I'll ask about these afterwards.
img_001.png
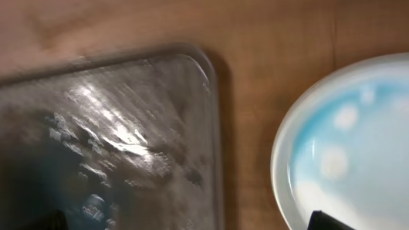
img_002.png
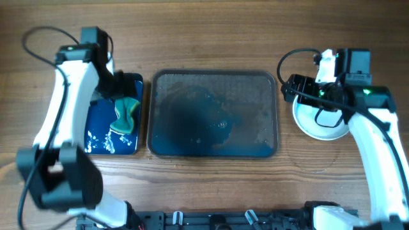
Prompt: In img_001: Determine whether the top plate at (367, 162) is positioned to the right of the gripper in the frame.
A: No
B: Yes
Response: B

